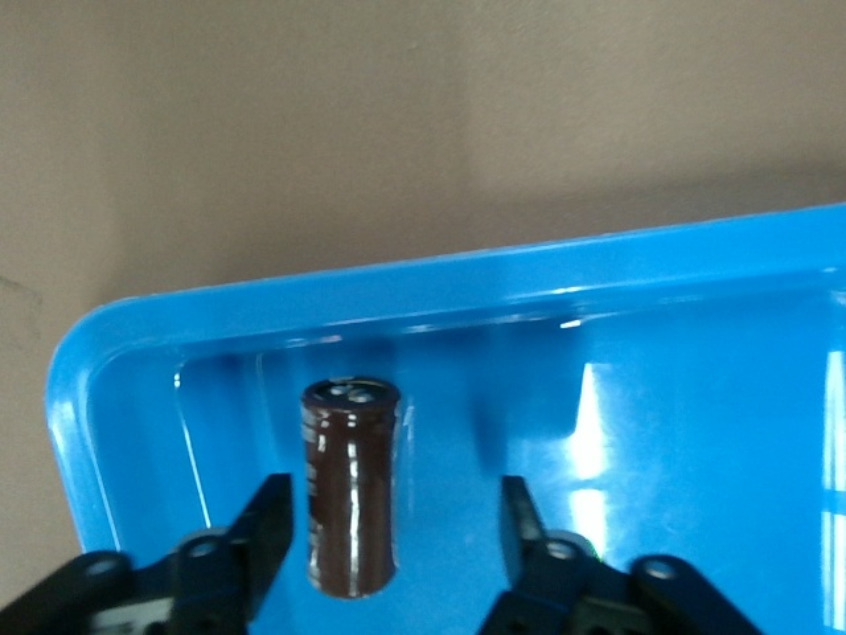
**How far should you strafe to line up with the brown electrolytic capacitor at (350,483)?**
left 0.011 m

